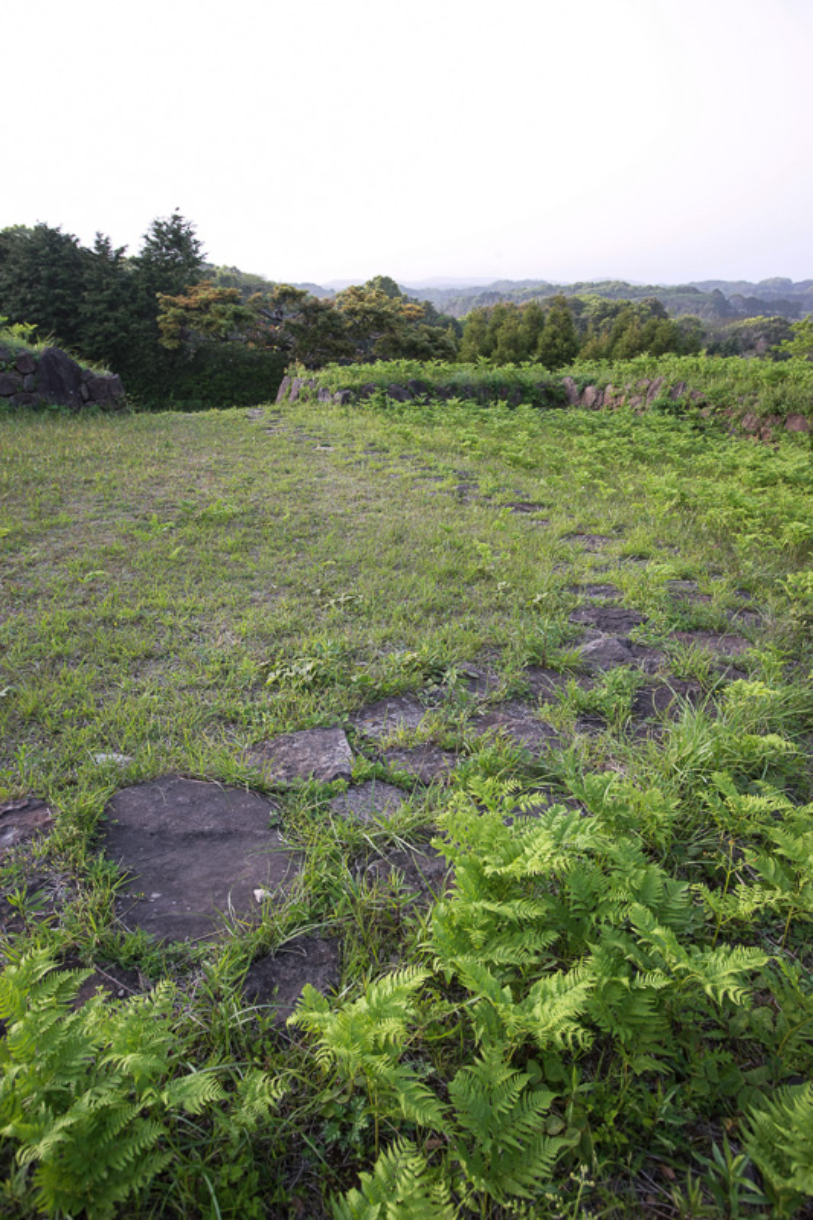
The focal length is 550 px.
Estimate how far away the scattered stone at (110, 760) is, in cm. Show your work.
Opposite edges: (93, 756), (132, 760)
Physical size ≈ 13.7 cm
Size in the image = √((132 − 93)² + (760 − 756)²) = 39 px
Distance from the camera = focal length × physical size ÷ size in the image = 550 × 13.7 ÷ 39 = 193.2 cm
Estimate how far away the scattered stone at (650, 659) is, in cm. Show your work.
Opposite edges: (632, 660), (666, 660)
Physical size ≈ 16.5 cm
Size in the image = 666 − 632 = 34 px
Distance from the camera = focal length × physical size ÷ size in the image = 550 × 16.5 ÷ 34 = 266.9 cm
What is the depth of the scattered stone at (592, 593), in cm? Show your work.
Opposite edges: (570, 591), (620, 592)
Physical size ≈ 31.1 cm
Size in the image = √((620 − 570)² + (592 − 591)²) = 50 px
Distance from the camera = focal length × physical size ÷ size in the image = 550 × 31.1 ÷ 50 = 342.1 cm
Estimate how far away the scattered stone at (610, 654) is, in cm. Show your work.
Opposite edges: (579, 653), (632, 653)
Physical size ≈ 25.9 cm
Size in the image = 632 − 579 = 53 px
Distance from the camera = focal length × physical size ÷ size in the image = 550 × 25.9 ÷ 53 = 268.8 cm
